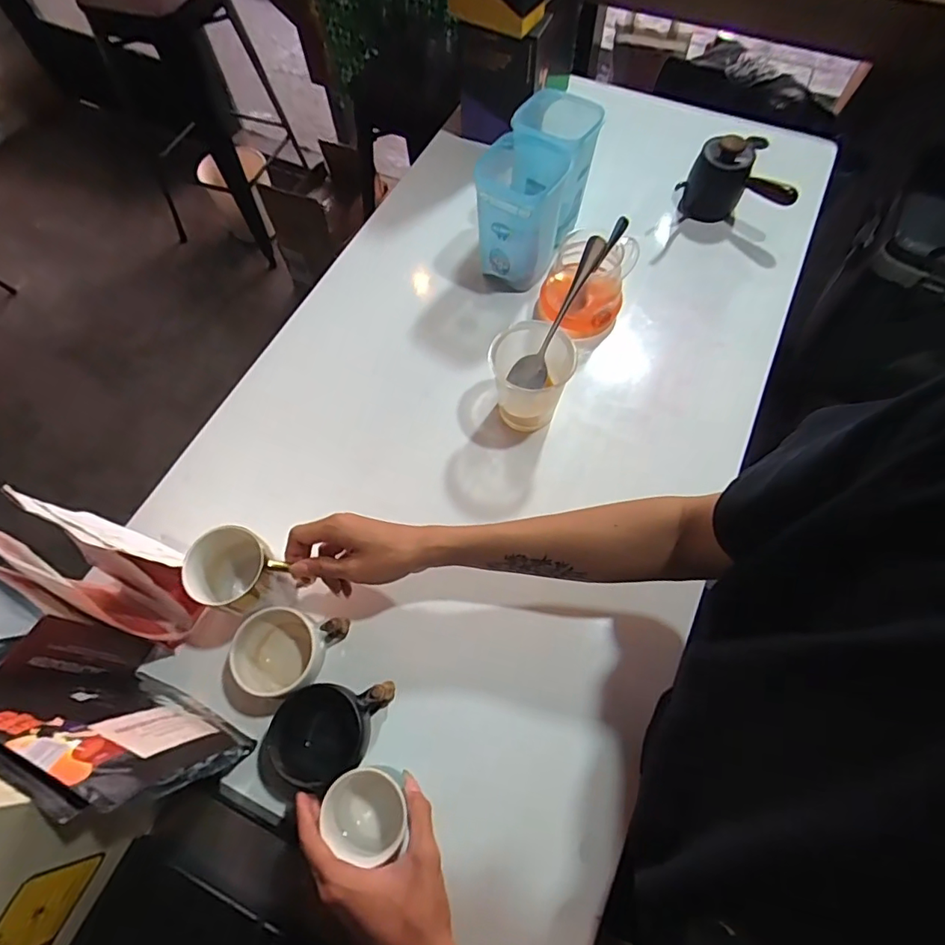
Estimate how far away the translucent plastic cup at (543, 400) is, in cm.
58.8
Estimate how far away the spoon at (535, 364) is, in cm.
55.6
